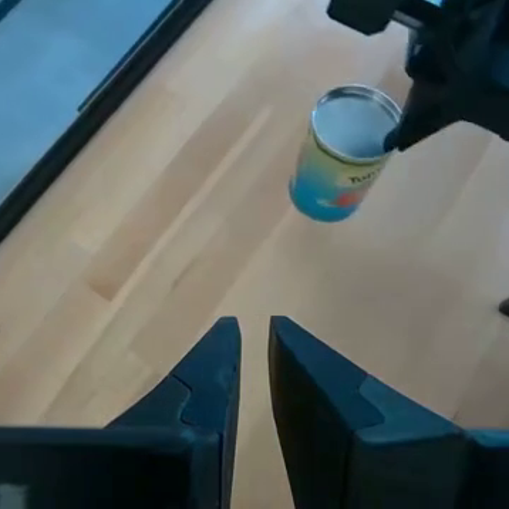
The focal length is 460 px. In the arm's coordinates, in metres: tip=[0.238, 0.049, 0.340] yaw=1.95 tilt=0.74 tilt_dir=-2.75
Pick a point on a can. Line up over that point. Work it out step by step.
Can: at (343, 155)
Spot straight below the gripper: (226, 421)
Offset right in the image: about 0.083 m
Offset up in the image: about 0.164 m
Image right, in the arm's axes = (cos(yaw), sin(yaw)) = (cos(1.95), sin(1.95)) = (-0.370, 0.929)
Image up, in the arm's axes = (-sin(yaw), cos(yaw)) = (-0.929, -0.370)
Move = offset right * image right + offset up * image up = 0.083 * (-0.370, 0.929) + 0.164 * (-0.929, -0.370) = (-0.183, 0.016) m
Goal = tip + move = (0.238, 0.049) + (-0.183, 0.016) = (0.055, 0.065) m
Distance to move = sqrt((-0.183)^2 + 0.016^2) = 0.184 m
Lined up to begin with (within 0.02 m)? 0.184 >= 0.02, so no
